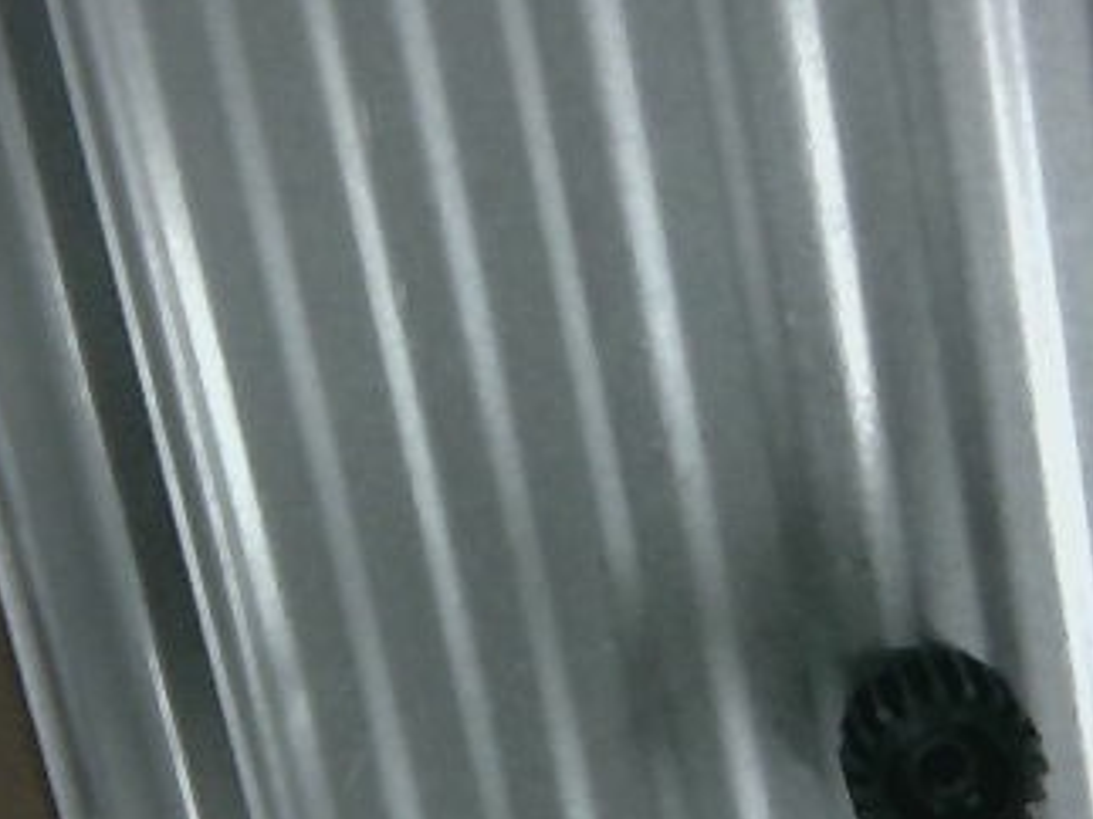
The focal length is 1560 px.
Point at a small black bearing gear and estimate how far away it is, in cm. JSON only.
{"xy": [942, 756], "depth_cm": 17.0}
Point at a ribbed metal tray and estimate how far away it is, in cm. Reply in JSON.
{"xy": [634, 153], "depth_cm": 16.7}
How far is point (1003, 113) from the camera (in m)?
0.165
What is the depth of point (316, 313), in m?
0.172
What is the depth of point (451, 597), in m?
0.178
